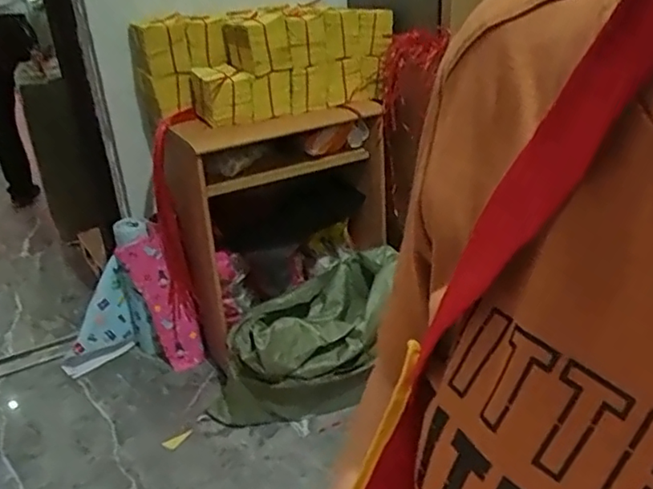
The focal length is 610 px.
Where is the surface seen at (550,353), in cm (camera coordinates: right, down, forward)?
(6.4, 3.1, 17.3)

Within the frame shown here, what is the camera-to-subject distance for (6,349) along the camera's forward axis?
2220 mm

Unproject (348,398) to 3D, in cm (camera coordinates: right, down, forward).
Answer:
(6.9, 47.7, 188.5)

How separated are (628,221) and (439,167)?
0.318ft

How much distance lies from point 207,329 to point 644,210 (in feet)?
6.901

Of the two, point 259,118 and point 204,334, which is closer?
point 259,118

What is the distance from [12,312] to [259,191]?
1381mm

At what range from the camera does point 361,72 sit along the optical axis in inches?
75.88

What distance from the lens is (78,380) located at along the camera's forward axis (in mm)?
2047

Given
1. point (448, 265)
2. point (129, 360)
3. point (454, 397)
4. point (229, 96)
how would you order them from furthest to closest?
1. point (129, 360)
2. point (229, 96)
3. point (448, 265)
4. point (454, 397)

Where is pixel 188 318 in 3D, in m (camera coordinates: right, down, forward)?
(-0.481, 0.258, 2.112)

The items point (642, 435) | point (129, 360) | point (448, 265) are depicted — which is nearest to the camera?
point (642, 435)

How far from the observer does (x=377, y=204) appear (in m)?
2.124

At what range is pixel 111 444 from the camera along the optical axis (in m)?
1.808

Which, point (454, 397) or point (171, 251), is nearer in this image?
point (454, 397)

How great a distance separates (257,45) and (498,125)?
5.388ft

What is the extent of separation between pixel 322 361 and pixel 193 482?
0.481 meters

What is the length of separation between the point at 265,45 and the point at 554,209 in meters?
1.704

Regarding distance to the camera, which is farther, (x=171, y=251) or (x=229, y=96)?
(x=171, y=251)

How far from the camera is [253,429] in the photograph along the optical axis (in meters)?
1.823

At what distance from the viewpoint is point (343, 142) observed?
76.99 inches

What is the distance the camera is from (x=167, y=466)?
1.715m

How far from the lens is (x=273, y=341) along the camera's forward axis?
5.528 feet
